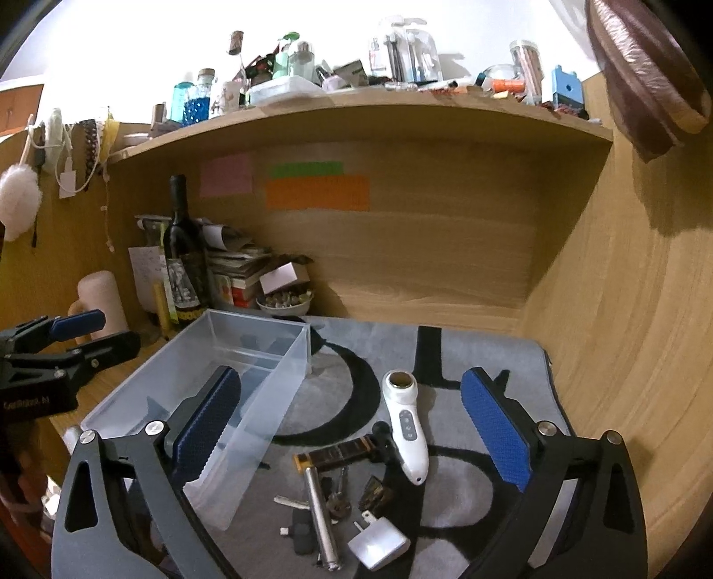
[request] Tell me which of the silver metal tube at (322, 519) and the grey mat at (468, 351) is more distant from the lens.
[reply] the grey mat
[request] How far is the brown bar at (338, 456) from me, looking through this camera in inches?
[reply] 9.4 inches
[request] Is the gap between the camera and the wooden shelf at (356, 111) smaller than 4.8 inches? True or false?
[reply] false
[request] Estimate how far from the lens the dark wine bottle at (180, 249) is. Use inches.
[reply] 15.1 inches
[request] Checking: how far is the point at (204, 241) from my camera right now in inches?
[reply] 16.8 inches
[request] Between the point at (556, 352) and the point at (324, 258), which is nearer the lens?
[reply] the point at (556, 352)
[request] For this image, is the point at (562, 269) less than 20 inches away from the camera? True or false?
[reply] true
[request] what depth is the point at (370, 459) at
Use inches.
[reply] 9.6 inches
